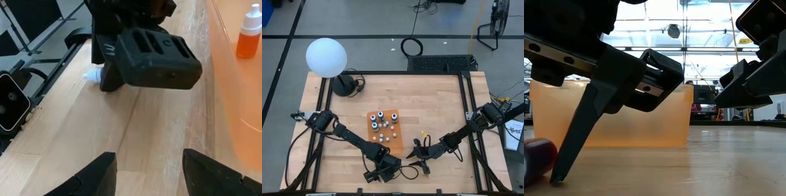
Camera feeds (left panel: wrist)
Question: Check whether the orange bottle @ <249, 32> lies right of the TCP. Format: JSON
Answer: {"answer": true}

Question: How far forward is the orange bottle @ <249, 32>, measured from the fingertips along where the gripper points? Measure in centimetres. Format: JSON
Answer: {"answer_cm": 12}

